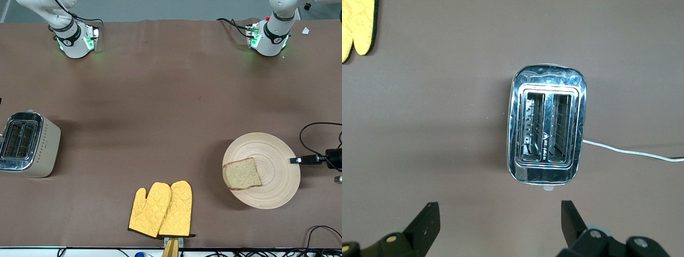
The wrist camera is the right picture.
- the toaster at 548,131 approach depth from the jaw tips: 0.259m
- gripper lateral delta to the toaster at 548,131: 0.083m right
